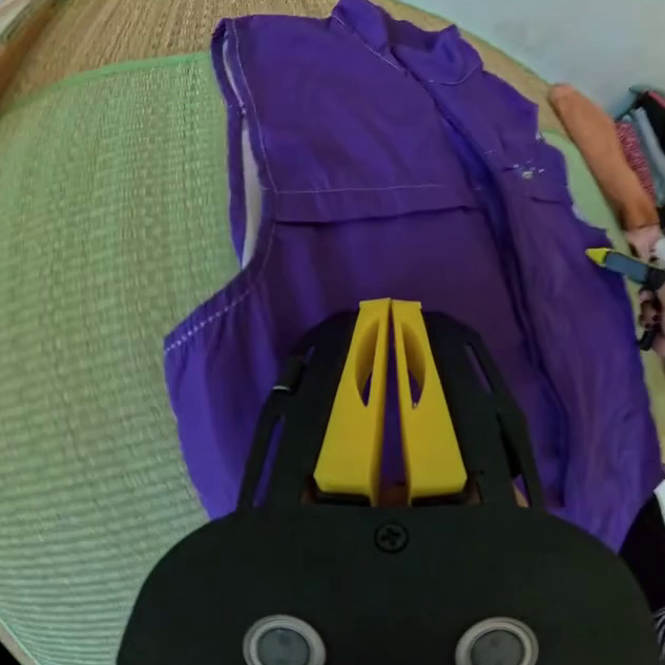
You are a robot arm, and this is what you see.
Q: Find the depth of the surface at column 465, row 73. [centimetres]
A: 32.0 centimetres
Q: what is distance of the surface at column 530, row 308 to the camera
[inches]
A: 11.0 inches
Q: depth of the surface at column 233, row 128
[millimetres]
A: 221 millimetres
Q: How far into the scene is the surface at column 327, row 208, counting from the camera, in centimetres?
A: 23.0 centimetres
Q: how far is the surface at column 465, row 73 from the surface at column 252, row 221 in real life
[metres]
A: 0.428 metres
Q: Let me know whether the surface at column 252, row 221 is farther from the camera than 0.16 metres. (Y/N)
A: Y
